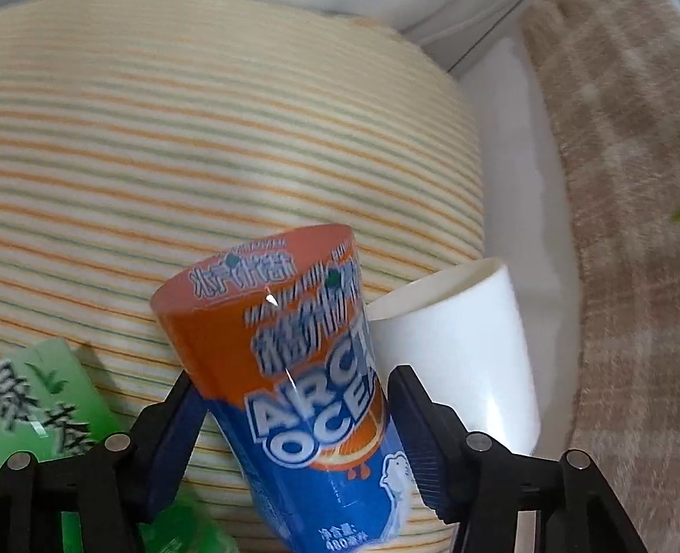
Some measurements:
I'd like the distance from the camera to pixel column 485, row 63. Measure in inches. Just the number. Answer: 9.4
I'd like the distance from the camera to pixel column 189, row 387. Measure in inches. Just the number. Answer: 3.7
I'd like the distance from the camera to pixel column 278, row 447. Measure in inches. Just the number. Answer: 3.4
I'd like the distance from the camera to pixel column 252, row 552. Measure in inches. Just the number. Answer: 5.1
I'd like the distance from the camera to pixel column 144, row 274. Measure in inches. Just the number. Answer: 5.3
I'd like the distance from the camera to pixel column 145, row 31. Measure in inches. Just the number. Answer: 5.7
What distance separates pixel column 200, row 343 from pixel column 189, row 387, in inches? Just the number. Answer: 0.9
